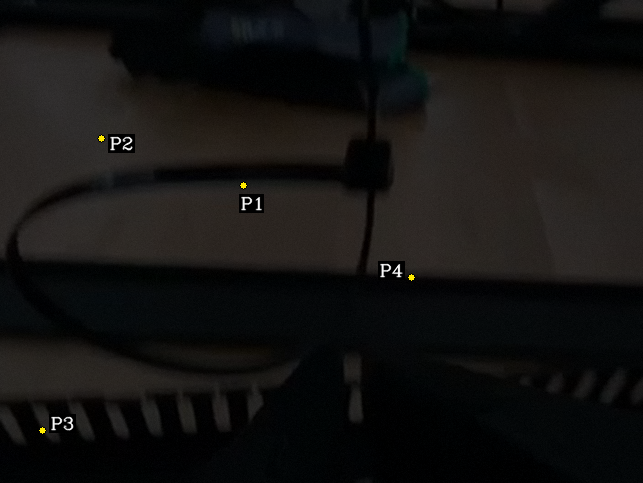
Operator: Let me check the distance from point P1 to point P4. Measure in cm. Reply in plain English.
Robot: Measured point to point, point P1 and point P4 are 13.2 centimeters apart.
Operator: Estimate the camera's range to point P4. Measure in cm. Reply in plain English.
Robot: The camera sees point P4 at a depth of 32.8 centimeters.
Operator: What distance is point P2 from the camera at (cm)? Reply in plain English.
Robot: The depth of point P2 is 42.8 centimeters.
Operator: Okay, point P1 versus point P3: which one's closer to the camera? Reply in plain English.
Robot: Weighing point P1 against point P3 for camera distance, the nearer is point P3.
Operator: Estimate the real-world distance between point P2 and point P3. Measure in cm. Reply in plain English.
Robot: The vector from point P2 to point P3 has a length of 24.8 centimeters.
